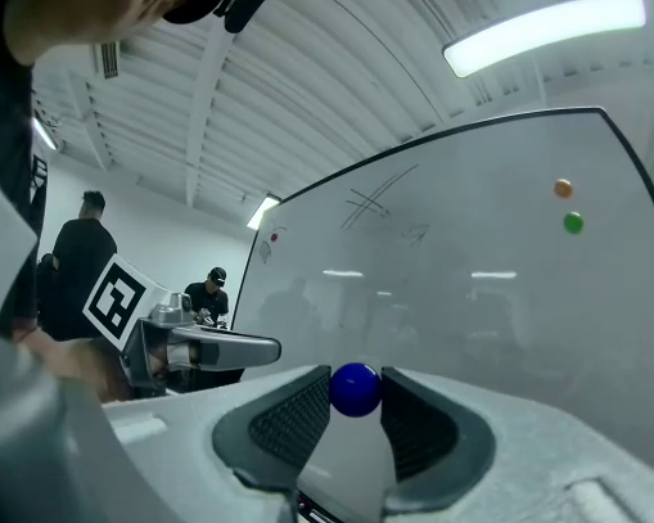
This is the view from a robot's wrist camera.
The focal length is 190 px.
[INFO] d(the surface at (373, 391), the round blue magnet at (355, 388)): 0.010 meters.
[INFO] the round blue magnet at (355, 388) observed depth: 0.090 meters.
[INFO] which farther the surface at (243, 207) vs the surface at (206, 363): The surface at (243, 207).
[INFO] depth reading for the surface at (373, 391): 0.089 meters.
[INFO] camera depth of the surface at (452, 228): 0.282 meters.
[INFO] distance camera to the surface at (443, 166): 0.331 meters.
